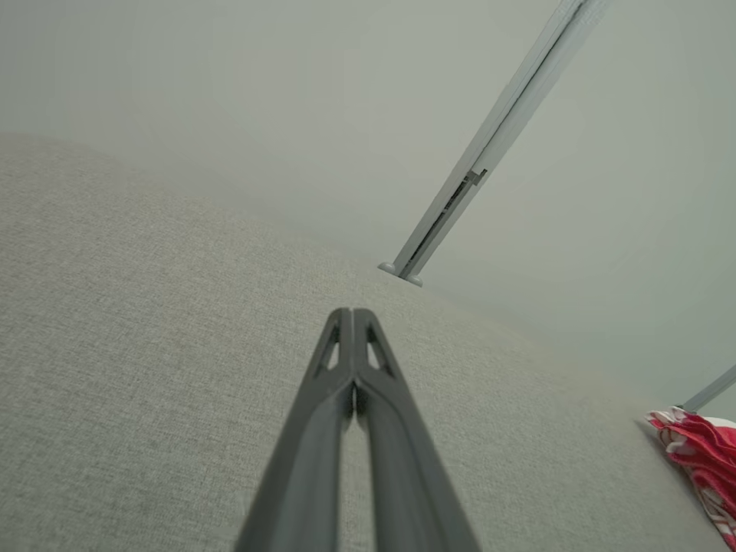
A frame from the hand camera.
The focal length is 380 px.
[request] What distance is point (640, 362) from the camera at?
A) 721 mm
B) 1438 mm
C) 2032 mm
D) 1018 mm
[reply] D
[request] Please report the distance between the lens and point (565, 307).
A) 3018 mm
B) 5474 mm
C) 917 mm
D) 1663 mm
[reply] C
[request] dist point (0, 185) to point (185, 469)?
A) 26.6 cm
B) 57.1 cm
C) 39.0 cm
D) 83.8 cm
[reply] A
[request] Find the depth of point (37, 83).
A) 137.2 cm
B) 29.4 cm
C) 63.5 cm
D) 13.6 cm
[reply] C
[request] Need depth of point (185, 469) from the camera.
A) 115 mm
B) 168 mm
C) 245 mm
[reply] B
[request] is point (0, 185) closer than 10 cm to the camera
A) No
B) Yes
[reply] A
